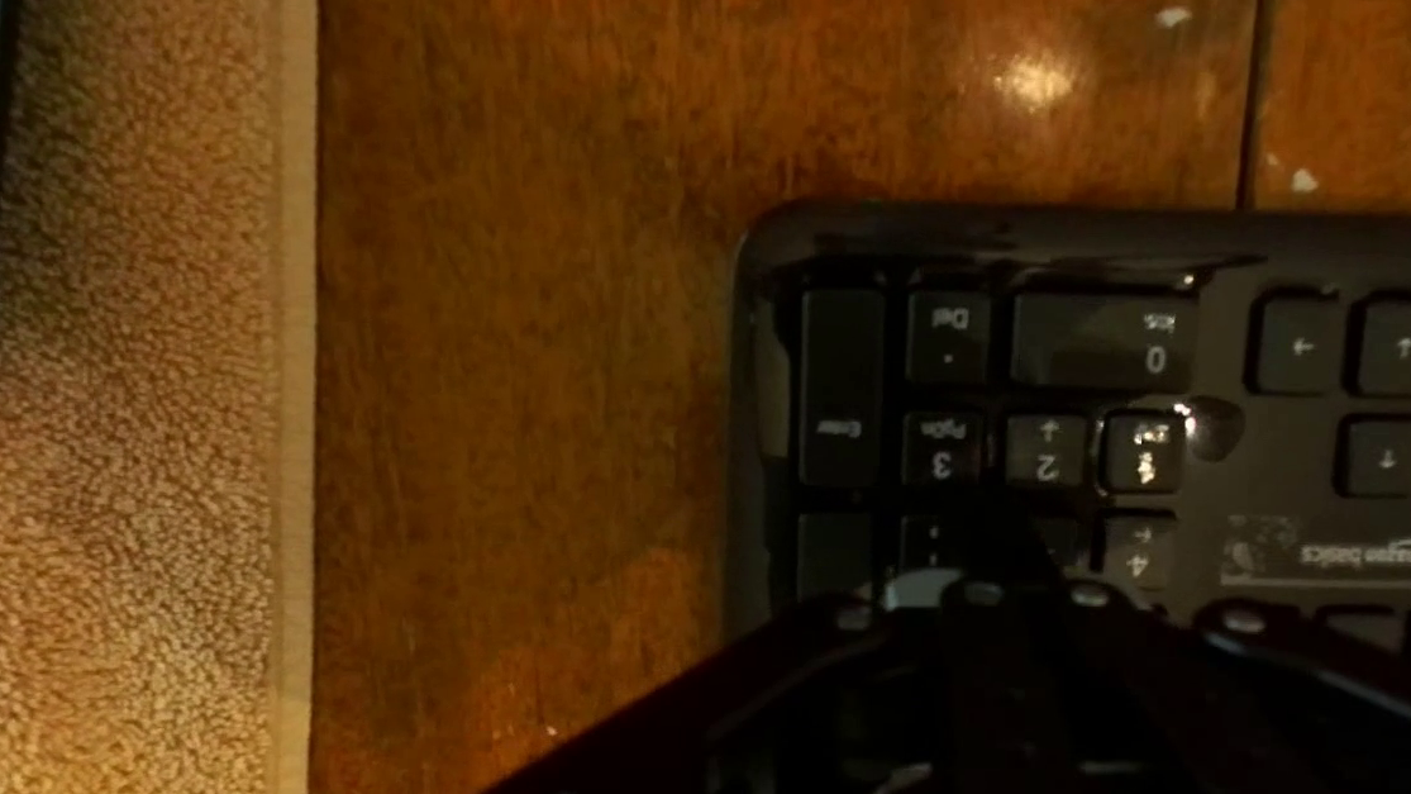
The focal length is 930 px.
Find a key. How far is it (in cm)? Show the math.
Pixel: (1043, 450)
Edges: (1005, 448), (1086, 452)
Apparent size = sqrt((1086 - 1005)^2 + (452 - 448)^2) = 81 px
True size: about 1.5 cm
Distance = focal length * true size / apparent size = 930 * 1.5 / 81 = 17.2 cm
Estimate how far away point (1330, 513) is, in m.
0.176
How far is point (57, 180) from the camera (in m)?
0.163
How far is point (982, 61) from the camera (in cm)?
16.9
